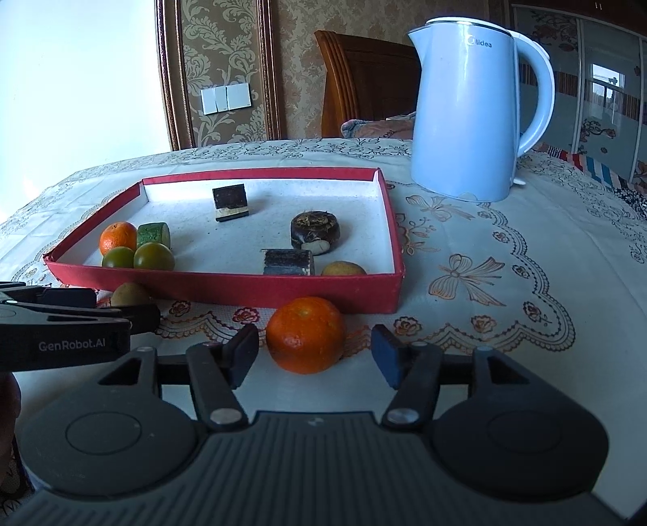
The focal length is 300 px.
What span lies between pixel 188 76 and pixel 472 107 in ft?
2.876

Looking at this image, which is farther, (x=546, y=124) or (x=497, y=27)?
(x=546, y=124)

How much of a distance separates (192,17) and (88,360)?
1049mm

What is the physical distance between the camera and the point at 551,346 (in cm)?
14.8

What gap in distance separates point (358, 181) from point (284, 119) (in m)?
0.918

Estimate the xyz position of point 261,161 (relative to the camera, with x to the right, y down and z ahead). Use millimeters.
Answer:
(-86, -155, 476)

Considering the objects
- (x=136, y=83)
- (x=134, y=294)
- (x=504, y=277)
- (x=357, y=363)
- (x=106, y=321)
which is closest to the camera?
(x=106, y=321)

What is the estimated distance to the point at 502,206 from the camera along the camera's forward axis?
319 millimetres

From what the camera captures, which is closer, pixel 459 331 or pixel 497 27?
pixel 459 331

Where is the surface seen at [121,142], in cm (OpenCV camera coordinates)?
(-63.7, -37.5, 80.0)

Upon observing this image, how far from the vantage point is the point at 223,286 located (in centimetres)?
18.7

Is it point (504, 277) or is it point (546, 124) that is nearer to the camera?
point (504, 277)

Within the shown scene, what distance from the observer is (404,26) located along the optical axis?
125.7 centimetres

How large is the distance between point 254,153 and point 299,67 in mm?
776

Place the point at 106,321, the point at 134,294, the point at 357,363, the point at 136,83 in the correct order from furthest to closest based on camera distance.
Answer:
the point at 136,83 → the point at 134,294 → the point at 357,363 → the point at 106,321

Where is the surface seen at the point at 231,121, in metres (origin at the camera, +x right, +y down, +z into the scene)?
(-0.290, -0.470, 0.960)

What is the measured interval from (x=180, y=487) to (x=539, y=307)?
23.9cm

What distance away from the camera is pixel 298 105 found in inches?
44.76

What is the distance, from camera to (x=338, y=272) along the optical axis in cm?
19.0

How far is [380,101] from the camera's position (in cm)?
121.6

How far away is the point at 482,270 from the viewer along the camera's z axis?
21.8cm

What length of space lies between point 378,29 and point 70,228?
1.544m

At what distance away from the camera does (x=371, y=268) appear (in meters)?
0.231
